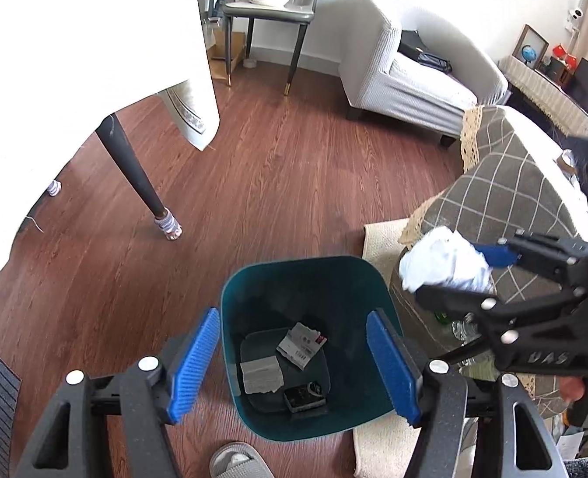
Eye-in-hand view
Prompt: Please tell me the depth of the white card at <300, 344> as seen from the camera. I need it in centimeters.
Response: 52.9

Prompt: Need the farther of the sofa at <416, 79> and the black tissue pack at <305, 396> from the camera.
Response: sofa

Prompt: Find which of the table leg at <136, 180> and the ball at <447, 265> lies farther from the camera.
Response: table leg

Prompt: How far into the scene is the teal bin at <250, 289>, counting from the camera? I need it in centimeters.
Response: 37.7

